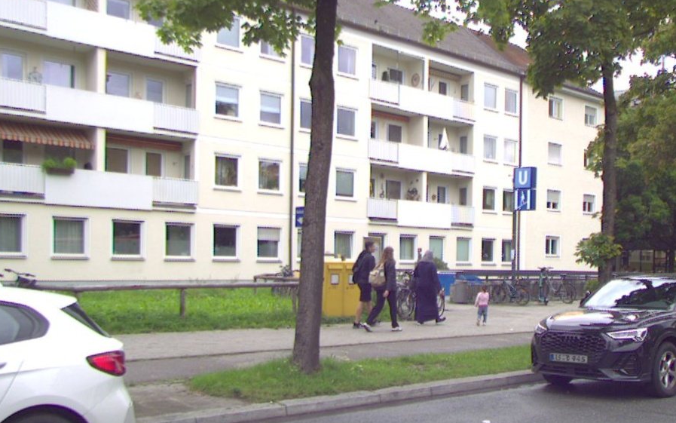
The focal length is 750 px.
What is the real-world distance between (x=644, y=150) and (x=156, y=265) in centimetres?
1940

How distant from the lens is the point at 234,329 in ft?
46.9

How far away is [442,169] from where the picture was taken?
40910 mm

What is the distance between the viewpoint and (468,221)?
42.4 meters

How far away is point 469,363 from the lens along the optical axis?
36.8 ft

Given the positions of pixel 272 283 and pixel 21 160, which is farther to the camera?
pixel 21 160

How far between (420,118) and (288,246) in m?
11.2

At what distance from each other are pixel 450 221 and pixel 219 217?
14.4 m

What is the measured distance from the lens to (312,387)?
8669mm

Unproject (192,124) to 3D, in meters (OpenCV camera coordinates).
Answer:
(-5.94, -3.40, 31.58)

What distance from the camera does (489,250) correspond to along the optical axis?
47601mm

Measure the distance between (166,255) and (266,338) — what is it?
18757 mm

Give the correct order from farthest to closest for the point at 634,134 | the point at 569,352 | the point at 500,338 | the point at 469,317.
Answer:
the point at 634,134 > the point at 469,317 > the point at 500,338 > the point at 569,352

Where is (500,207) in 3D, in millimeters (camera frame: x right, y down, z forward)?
(9701, -210, 44144)

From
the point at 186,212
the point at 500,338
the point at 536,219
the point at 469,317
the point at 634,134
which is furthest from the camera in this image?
the point at 536,219

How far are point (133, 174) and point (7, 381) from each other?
25.9 meters

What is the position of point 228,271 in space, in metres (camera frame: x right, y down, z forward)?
(-4.66, 2.50, 32.40)

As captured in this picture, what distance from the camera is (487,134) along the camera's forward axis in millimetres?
43720

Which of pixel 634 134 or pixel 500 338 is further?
pixel 634 134

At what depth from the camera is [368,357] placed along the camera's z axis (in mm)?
11273

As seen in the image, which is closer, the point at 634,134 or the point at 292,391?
the point at 292,391

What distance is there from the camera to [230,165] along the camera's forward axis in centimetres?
3301

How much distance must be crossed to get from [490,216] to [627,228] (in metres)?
18.7
